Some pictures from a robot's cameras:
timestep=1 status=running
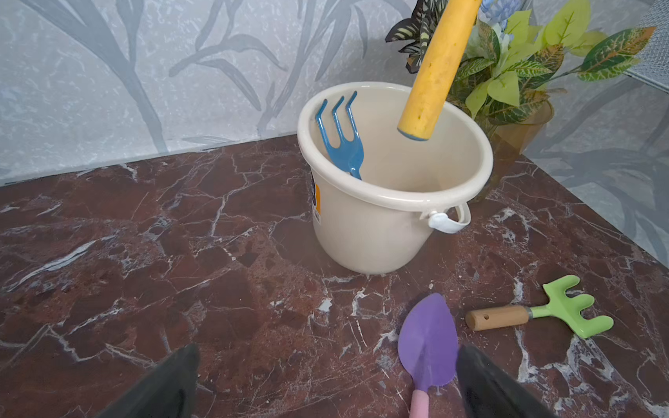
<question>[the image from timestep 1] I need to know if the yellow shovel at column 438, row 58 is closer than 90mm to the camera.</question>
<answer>nope</answer>
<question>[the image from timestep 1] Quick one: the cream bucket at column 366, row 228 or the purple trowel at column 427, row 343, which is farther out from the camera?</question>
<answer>purple trowel</answer>
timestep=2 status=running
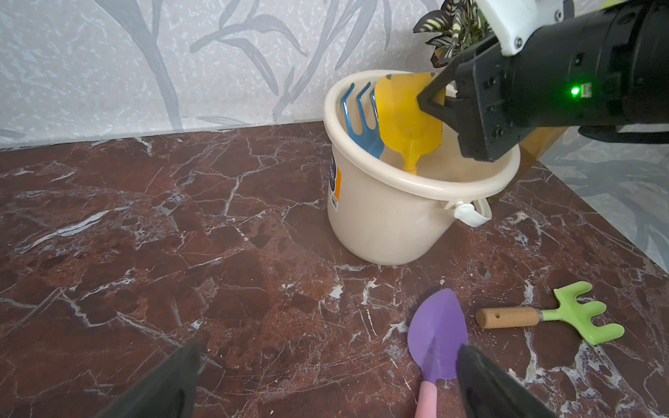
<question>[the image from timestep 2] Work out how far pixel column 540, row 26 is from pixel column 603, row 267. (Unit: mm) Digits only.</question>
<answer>466</answer>
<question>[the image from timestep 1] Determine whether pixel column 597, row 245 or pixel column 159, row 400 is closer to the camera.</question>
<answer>pixel column 159, row 400</answer>
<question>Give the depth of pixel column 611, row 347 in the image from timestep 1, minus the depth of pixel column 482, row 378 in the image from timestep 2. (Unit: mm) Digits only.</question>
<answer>283</answer>
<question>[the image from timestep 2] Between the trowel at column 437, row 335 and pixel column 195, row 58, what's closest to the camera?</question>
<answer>trowel at column 437, row 335</answer>
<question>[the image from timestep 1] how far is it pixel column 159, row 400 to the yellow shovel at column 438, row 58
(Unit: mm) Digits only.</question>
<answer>225</answer>
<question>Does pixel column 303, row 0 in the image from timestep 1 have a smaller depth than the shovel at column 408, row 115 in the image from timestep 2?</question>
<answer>nope</answer>
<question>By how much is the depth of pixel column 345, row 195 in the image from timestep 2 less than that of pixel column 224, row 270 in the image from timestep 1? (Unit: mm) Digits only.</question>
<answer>58</answer>
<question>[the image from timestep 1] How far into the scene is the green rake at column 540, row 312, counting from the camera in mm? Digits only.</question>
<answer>367</answer>
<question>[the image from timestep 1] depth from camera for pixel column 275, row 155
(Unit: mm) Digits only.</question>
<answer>535</answer>
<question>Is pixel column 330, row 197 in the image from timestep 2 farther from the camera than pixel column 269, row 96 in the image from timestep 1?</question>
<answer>nope</answer>
